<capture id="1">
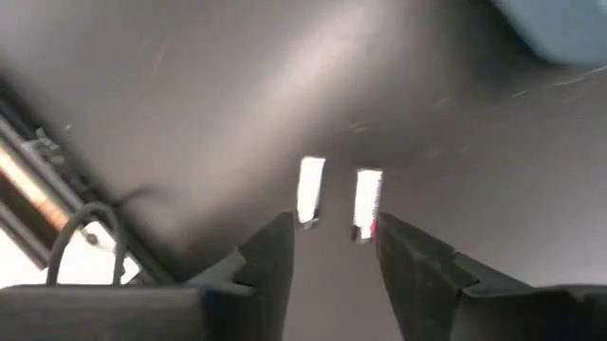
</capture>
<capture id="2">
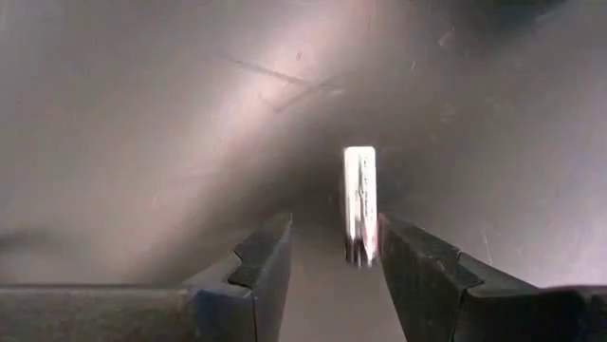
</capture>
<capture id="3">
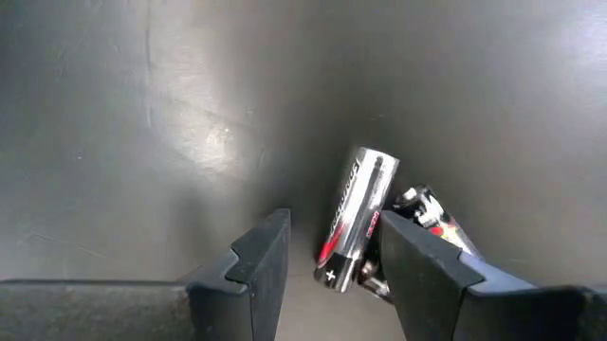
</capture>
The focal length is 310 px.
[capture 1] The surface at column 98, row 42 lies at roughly 21.8 cm from the camera.
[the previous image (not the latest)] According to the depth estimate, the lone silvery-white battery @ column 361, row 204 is 13.0 cm from the camera.
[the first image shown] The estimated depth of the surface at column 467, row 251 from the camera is 20.9 cm.
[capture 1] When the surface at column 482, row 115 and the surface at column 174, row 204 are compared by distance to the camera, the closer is the surface at column 482, row 115.
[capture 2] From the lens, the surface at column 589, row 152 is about 13.9 cm away.
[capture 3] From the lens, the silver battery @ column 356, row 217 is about 10.6 cm away.
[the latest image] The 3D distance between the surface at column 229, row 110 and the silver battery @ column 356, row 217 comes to 6.1 cm.
